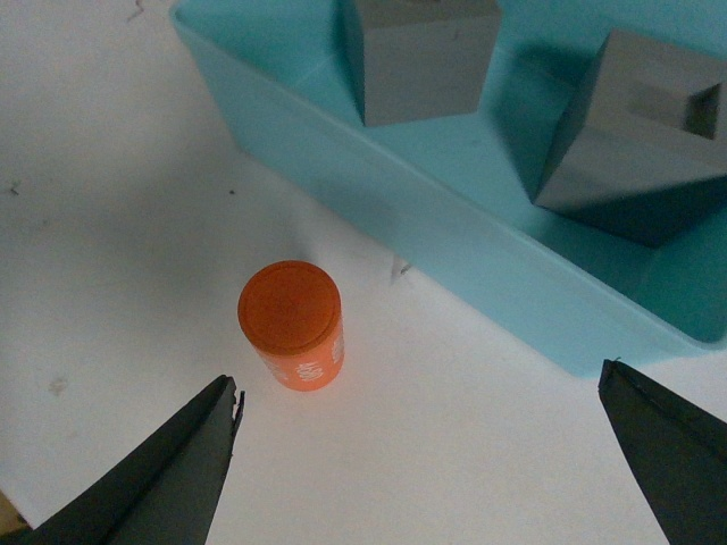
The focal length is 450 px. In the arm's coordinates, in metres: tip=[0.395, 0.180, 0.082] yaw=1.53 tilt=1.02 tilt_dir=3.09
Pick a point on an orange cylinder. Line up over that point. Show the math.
Orange cylinder: at (289, 307)
Spot straight below the gripper: (363, 465)
Offset right in the image ≈ -0.037 m
Offset up in the image ≈ 0.056 m
Image right, in the arm's axes = (cos(yaw), sin(yaw)) = (cos(1.53), sin(1.53)) = (0.041, 0.999)
Image up, in the arm's axes = (-sin(yaw), cos(yaw)) = (-0.999, 0.041)
Move = offset right × image right + offset up × image up = -0.037 × (0.041, 0.999) + 0.056 × (-0.999, 0.041) = (-0.057, -0.035) m
Target = tip + move = (0.395, 0.180) + (-0.057, -0.035) = (0.338, 0.145) m
Distance to move = √((-0.057)² + (-0.035)²) = 0.067 m
Lined up to begin with (within 0.02 m)? 0.067 ≥ 0.02, so no
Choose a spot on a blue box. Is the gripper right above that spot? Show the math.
Blue box: at (437, 187)
Spot straight below the gripper: (363, 465)
Offset right in the image ≈ 0.027 m
Offset up in the image ≈ 0.106 m
Image right, in the arm's axes = (cos(yaw), sin(yaw)) = (cos(1.53), sin(1.53)) = (0.041, 0.999)
Image up, in the arm's axes = (-sin(yaw), cos(yaw)) = (-0.999, 0.041)
Move = offset right × image right + offset up × image up = 0.027 × (0.041, 0.999) + 0.106 × (-0.999, 0.041) = (-0.105, 0.031) m
Target = tip + move = (0.395, 0.180) + (-0.105, 0.031) = (0.290, 0.211) m
Distance to move = √((-0.105)² + 0.031²) = 0.109 m
Lined up (within 0.02 m)? 0.109 ≥ 0.02, so no
